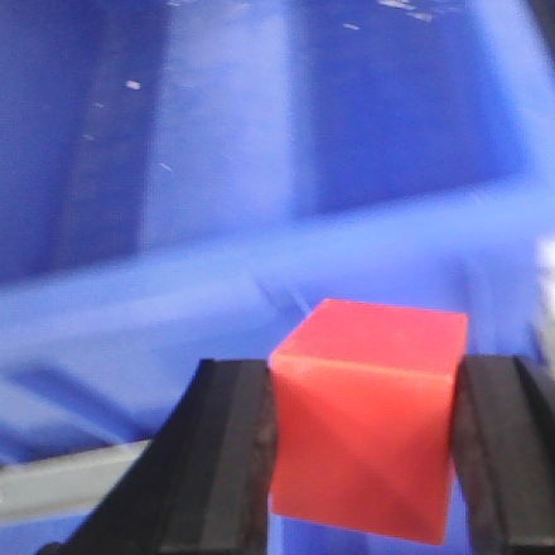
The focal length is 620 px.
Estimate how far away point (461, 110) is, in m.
0.46
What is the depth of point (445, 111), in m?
0.46
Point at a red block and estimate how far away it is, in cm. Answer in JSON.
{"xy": [365, 375], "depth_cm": 10.3}
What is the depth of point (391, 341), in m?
0.12
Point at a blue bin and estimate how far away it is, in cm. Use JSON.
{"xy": [216, 139], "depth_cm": 49.4}
